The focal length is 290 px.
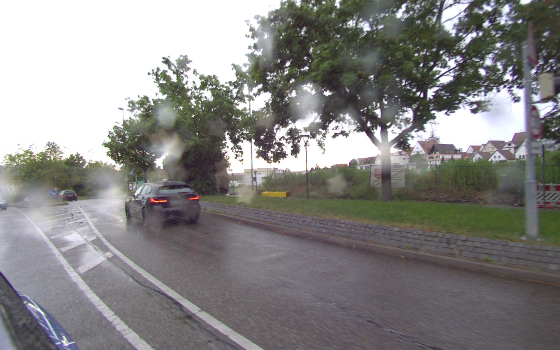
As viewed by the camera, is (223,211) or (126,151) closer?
(223,211)

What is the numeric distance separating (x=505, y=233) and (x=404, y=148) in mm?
3123

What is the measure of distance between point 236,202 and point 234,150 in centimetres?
360

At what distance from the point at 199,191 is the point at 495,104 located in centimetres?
828

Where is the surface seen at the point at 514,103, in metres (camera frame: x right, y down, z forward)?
(7.53, -2.16, 9.17)

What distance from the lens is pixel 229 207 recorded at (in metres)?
11.6

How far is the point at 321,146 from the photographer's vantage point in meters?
15.1

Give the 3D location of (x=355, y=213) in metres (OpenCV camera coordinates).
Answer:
(2.18, 1.04, 7.97)

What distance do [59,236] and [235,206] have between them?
225 inches

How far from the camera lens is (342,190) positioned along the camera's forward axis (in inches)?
705

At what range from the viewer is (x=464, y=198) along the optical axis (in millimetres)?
15653

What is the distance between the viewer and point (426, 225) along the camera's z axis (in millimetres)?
6211

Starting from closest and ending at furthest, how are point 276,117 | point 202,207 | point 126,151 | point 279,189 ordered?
point 202,207
point 276,117
point 279,189
point 126,151

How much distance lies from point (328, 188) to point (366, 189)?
3372 mm

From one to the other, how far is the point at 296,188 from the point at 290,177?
2.70 metres

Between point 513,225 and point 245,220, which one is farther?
point 245,220

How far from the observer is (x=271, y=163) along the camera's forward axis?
11.0m

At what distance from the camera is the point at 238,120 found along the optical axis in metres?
15.7

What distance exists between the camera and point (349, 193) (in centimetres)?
1732

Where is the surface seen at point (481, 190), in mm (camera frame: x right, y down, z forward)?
(11210, 858, 15859)

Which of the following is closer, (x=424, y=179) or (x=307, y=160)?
(x=307, y=160)

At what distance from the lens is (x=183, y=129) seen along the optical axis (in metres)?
15.2

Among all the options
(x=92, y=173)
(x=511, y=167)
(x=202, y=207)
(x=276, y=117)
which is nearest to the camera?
(x=202, y=207)
